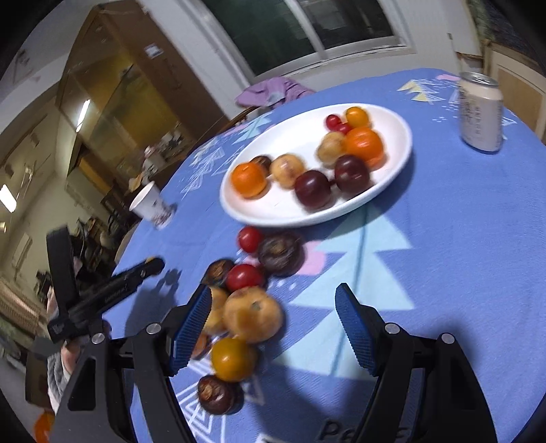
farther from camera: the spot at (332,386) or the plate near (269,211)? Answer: The plate near (269,211).
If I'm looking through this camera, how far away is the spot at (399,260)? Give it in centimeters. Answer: 14.5 cm.
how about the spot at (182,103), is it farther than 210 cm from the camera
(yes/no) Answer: No.
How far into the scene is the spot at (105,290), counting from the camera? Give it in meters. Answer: 0.148 m.
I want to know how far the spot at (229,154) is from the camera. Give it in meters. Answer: 0.466 m.
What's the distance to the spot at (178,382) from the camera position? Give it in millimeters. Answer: 163 mm.
